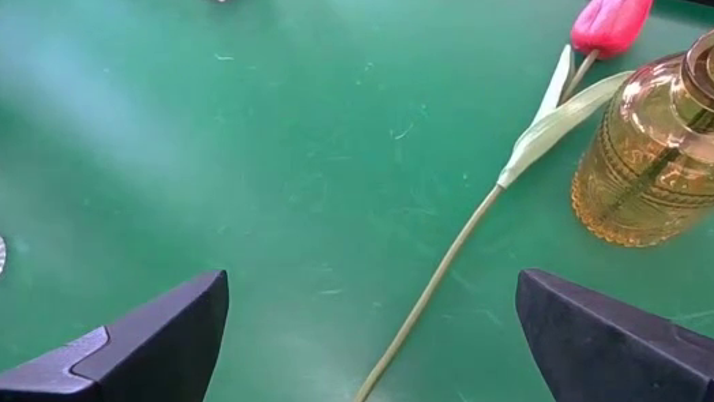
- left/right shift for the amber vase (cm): 11.5 right
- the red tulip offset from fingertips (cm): 14.9 right, 7.6 up, 19.2 forward
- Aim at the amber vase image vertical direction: up
